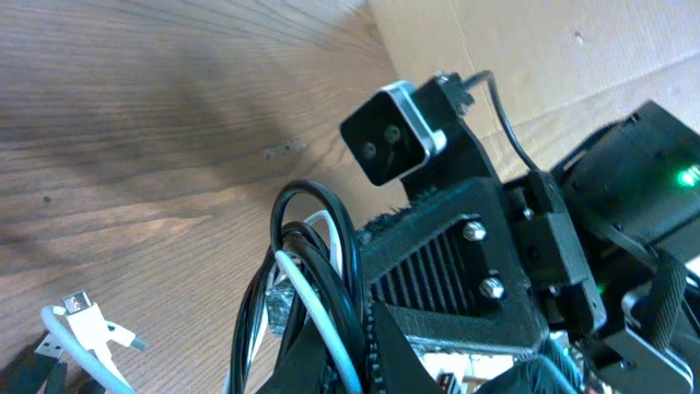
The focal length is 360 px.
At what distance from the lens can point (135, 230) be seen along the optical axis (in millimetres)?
266

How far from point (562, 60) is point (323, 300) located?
819mm

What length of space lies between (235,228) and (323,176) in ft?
0.566

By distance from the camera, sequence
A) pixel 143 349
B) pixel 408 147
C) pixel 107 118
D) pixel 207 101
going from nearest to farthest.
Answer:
pixel 408 147, pixel 143 349, pixel 107 118, pixel 207 101

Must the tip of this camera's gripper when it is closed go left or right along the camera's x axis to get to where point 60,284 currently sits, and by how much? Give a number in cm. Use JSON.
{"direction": "left", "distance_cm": 18.2}

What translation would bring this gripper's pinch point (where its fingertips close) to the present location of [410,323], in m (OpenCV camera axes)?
(0.018, 0.004, 0.012)

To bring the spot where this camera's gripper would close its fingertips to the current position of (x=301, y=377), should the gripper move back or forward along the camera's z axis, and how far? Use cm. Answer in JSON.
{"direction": "back", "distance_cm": 3.6}

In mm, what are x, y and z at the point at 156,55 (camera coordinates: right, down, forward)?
(-182, -132, 327)

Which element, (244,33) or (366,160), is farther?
(244,33)

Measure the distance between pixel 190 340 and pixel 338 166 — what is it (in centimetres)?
31.5

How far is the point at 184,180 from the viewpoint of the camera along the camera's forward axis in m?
0.312

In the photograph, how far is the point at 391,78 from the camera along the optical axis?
833 millimetres

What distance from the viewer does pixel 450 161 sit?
169mm

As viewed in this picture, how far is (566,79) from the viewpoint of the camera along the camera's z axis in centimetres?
71.4

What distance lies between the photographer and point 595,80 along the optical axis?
0.693 m

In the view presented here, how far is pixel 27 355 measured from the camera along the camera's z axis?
0.199m

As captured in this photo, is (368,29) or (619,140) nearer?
(619,140)

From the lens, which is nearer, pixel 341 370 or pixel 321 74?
pixel 341 370

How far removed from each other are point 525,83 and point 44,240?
2.666ft

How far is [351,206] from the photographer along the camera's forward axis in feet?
1.726

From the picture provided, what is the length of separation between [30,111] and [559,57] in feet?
2.697

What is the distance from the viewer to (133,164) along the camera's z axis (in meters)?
0.280

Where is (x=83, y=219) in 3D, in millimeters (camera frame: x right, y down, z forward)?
(-184, 15, 241)

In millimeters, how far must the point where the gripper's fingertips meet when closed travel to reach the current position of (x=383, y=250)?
26

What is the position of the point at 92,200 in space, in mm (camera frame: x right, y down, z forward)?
(-184, 2, 248)

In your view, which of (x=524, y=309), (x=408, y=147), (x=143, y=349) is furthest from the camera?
(x=143, y=349)
